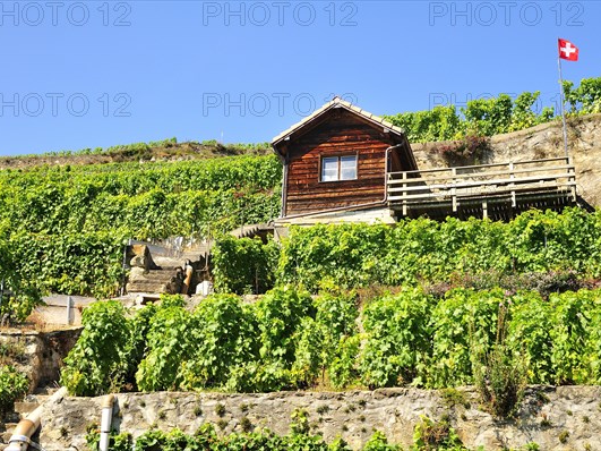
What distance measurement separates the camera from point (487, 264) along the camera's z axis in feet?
72.8

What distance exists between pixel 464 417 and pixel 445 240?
9601mm

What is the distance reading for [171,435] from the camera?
1439 centimetres

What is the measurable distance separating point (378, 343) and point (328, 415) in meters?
1.79

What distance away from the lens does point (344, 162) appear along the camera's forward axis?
2955 cm

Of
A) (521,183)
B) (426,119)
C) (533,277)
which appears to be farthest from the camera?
(426,119)

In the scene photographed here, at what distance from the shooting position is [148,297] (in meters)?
22.4

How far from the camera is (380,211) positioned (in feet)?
92.0

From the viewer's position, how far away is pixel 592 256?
21681mm

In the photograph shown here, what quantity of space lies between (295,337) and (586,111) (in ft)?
96.2

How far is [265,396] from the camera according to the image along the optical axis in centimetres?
1486

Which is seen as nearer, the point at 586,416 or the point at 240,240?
the point at 586,416

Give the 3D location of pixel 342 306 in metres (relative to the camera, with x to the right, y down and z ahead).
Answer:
(0.89, 1.73, 16.72)

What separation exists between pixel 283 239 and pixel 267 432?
415 inches

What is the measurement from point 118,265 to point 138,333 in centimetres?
844

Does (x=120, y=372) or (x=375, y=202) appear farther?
(x=375, y=202)

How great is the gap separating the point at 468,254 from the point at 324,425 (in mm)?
9571

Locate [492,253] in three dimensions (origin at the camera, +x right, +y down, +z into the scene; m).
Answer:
(5.50, 0.79, 22.36)

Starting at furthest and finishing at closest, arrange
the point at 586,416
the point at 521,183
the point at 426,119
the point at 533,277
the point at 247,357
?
the point at 426,119 → the point at 521,183 → the point at 533,277 → the point at 247,357 → the point at 586,416

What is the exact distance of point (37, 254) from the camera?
25.7 metres

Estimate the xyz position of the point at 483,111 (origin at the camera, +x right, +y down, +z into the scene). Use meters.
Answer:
(11.26, -6.99, 48.04)

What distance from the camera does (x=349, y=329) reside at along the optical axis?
54.2ft

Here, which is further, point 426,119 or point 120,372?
point 426,119
